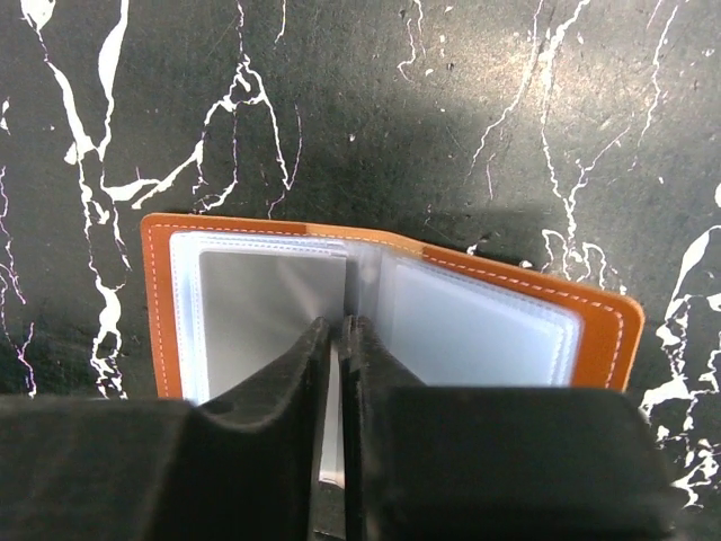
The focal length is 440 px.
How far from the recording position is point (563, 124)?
12.7 cm

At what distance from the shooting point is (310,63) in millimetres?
132

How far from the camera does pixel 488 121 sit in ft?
0.43

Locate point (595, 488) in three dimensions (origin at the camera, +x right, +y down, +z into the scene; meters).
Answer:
(0.016, 0.015, 0.030)

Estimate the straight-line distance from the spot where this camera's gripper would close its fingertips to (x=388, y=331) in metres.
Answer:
0.02

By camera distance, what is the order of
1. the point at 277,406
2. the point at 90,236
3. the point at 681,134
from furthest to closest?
1. the point at 90,236
2. the point at 681,134
3. the point at 277,406

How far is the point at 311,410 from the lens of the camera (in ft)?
0.29

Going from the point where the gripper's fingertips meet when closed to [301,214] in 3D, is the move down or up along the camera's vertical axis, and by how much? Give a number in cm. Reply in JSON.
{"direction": "up", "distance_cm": 3.7}

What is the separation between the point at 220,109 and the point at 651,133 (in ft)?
0.42

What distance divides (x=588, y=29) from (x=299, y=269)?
0.362 ft

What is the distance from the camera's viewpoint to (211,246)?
0.492 ft

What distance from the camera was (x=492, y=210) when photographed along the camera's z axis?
13.8 centimetres

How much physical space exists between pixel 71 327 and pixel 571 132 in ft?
0.64

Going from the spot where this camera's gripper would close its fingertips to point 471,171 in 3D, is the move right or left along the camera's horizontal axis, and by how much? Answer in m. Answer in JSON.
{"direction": "right", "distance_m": 0.042}

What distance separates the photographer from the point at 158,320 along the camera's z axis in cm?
16.4

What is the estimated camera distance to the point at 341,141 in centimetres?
13.8

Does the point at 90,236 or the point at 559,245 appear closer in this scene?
the point at 559,245

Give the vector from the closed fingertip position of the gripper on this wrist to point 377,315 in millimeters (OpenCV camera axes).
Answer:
(14, -2, 12)

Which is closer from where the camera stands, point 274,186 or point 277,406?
point 277,406

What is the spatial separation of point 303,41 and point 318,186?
4.3 cm

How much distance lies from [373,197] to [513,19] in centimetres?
6.3

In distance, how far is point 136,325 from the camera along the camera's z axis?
172mm

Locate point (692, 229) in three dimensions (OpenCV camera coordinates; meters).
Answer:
(0.098, -0.013, 0.130)

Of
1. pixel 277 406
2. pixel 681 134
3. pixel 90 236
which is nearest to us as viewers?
pixel 277 406

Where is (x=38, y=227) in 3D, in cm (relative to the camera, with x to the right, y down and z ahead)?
(-12.1, -1.8, 16.5)

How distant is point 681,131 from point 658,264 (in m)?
0.04

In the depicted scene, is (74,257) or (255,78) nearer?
(255,78)
